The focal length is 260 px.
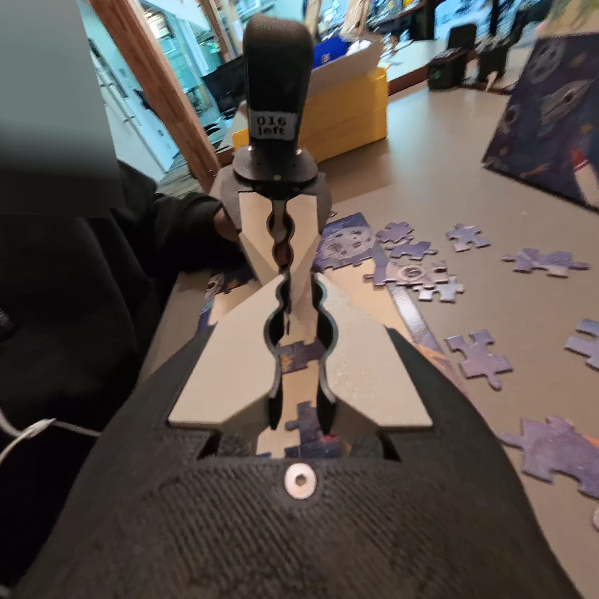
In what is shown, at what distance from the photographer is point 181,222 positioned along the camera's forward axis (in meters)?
0.364

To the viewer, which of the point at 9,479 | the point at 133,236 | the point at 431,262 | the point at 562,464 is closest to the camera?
the point at 562,464

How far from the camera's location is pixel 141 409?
6.7 cm

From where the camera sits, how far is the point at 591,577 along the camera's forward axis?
10.2cm

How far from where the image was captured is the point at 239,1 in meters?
4.892

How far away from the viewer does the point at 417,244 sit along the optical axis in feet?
0.866

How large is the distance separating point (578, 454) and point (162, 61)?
6.937ft

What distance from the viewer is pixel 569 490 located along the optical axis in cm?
12.0

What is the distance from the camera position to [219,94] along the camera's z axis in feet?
13.316

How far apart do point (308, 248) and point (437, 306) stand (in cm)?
11.3

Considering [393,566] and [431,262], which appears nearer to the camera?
[393,566]

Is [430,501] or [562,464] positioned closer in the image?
[430,501]

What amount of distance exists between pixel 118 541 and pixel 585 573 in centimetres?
16.9

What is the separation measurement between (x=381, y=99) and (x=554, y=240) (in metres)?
0.377

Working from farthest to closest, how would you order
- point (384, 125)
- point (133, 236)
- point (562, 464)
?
point (384, 125)
point (133, 236)
point (562, 464)

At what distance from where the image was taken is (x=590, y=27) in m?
0.211

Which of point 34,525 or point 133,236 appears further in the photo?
point 133,236

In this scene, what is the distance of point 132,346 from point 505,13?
404.7 centimetres

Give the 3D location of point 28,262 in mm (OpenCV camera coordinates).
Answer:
(-206, -28, 202)

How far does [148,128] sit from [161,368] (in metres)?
6.114

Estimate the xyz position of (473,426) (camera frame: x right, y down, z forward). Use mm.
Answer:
(42, 30, 63)

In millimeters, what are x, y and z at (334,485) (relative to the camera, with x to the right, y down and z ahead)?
(7, 35, 49)

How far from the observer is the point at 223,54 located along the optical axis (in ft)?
16.125
